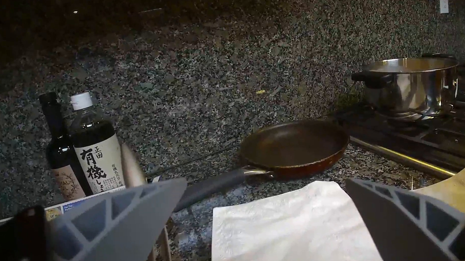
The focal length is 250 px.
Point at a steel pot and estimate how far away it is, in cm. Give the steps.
Position in the image: (408, 84)
Edges: (363, 95), (457, 82)
Apparent size = √((457 - 363)² + (95 - 82)²) = 95 px
Real size ≈ 19.1 cm
Depth = focal length × real size / apparent size = 250 × 19.1 / 95 = 50.3 cm
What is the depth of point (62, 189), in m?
0.371
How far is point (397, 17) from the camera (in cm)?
76.8
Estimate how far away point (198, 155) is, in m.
0.551
